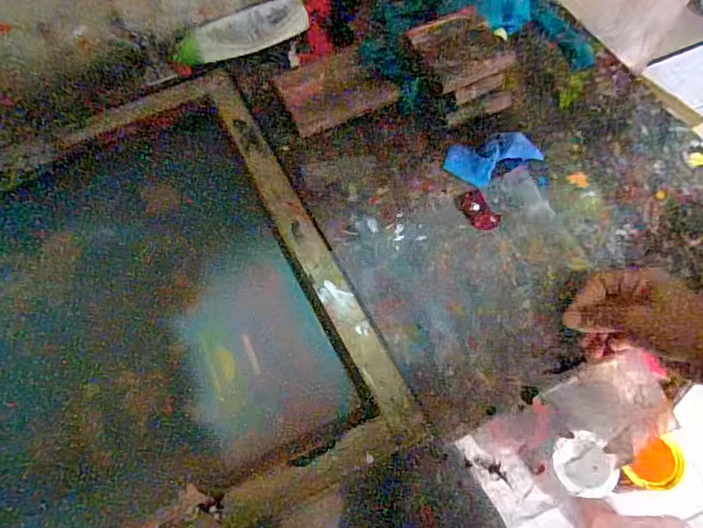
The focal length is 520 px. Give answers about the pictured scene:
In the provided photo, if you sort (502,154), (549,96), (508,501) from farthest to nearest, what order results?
(508,501), (549,96), (502,154)

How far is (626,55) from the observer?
1.103 meters

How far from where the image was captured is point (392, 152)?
1.944 feet

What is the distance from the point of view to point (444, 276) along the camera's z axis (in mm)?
529

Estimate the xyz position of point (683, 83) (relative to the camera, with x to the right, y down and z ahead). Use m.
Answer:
(0.920, -0.503, 1.525)

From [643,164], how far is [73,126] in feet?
2.092

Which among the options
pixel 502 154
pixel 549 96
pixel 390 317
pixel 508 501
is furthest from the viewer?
pixel 508 501

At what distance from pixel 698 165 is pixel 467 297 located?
308 mm

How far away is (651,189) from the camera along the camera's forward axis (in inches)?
22.86

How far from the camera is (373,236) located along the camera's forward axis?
1.792 ft

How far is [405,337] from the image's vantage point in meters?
0.503

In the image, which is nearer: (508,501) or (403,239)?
(403,239)

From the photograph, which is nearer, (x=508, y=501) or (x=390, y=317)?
(x=390, y=317)

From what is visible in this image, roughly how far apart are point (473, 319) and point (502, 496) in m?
0.647

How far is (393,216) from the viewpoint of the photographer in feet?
1.829

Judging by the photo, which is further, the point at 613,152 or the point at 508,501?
the point at 508,501

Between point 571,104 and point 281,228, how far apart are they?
37.3 centimetres

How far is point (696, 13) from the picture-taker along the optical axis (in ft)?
4.869

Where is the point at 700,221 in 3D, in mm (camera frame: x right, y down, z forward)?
(359, -44, 565)

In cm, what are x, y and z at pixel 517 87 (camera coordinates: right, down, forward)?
(19.3, -20.8, 62.9)

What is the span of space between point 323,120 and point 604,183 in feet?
1.030

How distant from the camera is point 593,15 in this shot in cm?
96.6

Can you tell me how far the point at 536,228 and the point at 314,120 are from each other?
0.881ft
